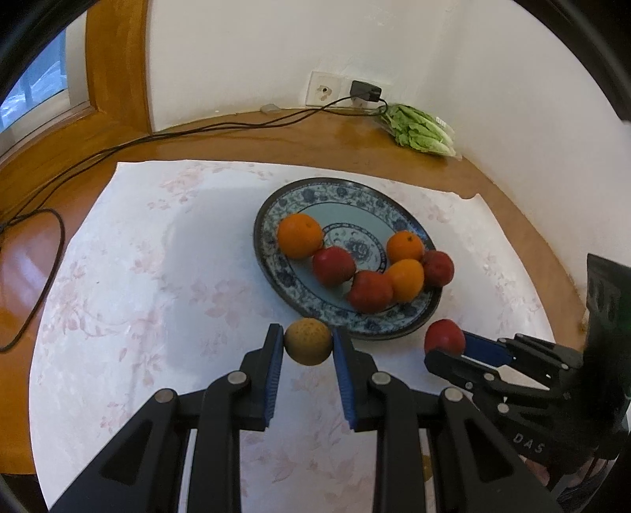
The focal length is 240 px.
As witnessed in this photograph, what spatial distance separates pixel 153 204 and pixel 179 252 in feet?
0.257

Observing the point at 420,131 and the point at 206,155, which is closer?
the point at 206,155

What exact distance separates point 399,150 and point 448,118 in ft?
1.147

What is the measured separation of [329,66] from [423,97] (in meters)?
0.376

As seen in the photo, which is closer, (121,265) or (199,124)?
(121,265)

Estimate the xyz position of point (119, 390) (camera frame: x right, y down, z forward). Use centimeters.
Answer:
(-12.3, 8.0, 11.1)

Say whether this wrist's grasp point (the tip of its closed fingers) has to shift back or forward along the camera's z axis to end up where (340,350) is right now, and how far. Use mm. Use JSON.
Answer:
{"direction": "back", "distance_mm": 31}

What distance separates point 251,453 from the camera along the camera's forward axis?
112 mm

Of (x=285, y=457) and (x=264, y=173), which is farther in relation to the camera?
(x=264, y=173)

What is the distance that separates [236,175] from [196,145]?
0.117 m

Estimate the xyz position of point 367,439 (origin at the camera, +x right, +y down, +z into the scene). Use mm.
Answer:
(42, 112, 129)

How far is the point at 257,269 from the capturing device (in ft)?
0.617

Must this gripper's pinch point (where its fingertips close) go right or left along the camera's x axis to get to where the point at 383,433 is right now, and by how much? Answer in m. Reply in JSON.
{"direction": "right", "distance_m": 0.023}

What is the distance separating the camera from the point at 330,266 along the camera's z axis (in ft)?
0.551

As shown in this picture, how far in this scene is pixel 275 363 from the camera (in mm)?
92

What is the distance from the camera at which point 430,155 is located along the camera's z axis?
45.4 centimetres

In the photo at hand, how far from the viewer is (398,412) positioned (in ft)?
0.198

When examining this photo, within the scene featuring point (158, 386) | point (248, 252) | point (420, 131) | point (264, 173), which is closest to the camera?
point (158, 386)

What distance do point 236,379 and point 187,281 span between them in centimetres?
11.7

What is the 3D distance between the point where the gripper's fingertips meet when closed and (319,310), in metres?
0.039

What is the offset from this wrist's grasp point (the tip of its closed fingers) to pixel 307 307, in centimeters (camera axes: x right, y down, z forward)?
(0.2, -1.0, 3.4)

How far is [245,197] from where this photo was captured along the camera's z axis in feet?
0.780

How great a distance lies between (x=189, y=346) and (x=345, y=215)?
186 millimetres

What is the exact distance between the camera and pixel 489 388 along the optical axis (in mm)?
92

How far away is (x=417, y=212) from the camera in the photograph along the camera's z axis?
0.285 m

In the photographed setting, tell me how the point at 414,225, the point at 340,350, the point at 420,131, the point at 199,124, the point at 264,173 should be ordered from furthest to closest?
1. the point at 420,131
2. the point at 199,124
3. the point at 264,173
4. the point at 414,225
5. the point at 340,350

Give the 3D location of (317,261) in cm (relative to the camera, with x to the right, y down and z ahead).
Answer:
(0.9, -0.6, 17.0)
